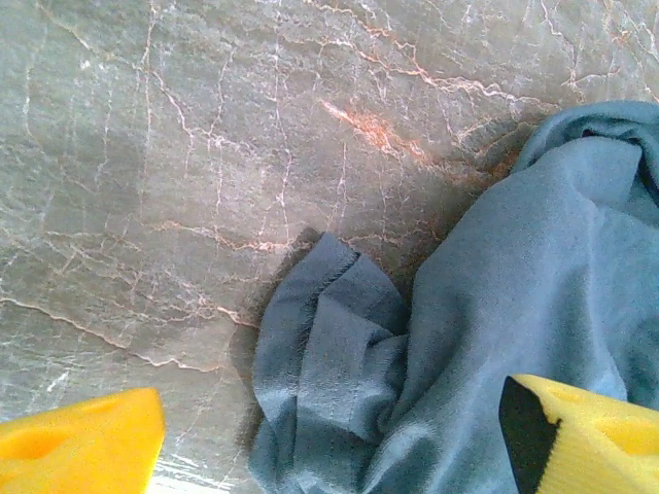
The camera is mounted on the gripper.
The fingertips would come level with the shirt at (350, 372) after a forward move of 3 cm.
